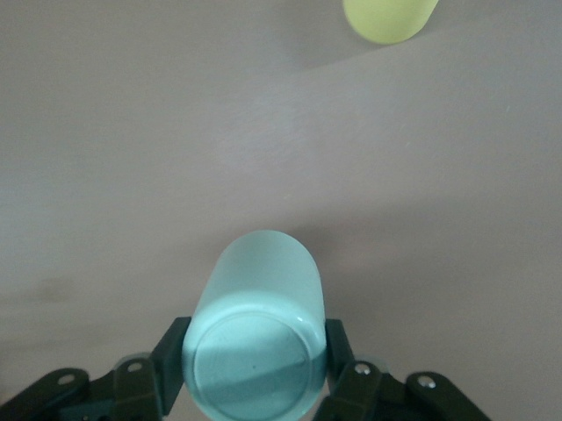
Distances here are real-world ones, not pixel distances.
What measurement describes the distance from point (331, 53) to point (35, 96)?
265 mm

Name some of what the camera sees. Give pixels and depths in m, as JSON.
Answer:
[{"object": "yellow cup", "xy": [391, 16], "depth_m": 0.248}, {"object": "table", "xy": [255, 158], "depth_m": 0.299}]

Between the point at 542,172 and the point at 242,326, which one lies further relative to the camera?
the point at 542,172

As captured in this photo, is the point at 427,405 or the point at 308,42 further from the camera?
the point at 308,42

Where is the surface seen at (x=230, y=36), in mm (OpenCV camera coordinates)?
(-45, -150, 289)

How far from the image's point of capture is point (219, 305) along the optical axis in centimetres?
12.6

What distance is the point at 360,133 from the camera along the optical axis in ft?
0.961

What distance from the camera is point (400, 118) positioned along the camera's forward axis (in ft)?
0.952

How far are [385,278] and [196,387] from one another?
21.8 cm

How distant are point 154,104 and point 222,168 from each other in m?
0.082

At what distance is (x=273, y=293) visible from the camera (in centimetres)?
12.7

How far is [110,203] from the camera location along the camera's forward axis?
1.012ft

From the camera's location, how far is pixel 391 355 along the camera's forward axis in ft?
1.024

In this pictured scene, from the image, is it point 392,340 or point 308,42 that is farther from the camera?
point 392,340

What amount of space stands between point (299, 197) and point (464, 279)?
16.4 centimetres

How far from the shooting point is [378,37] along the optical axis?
277 mm

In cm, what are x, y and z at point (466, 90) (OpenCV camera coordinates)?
(15.5, -10.3, 28.5)

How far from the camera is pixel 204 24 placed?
0.289 m
